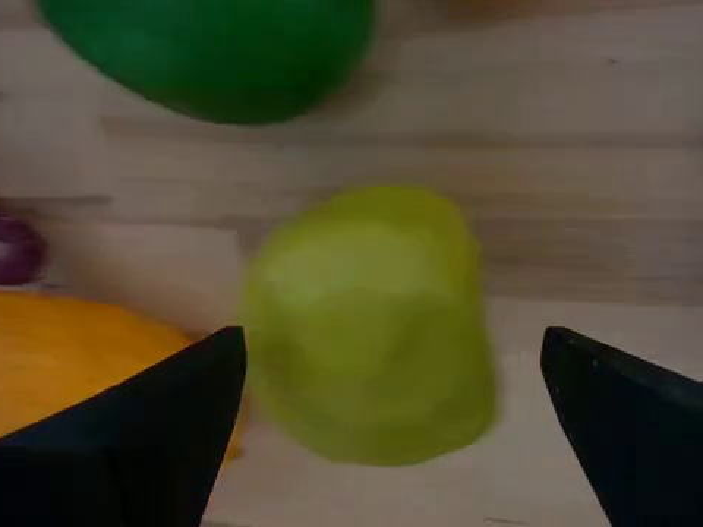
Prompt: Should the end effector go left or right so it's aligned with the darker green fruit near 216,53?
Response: left

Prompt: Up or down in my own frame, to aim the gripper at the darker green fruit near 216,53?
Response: up

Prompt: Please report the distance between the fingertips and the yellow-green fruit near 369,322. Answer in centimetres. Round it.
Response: roughly 1 centimetre

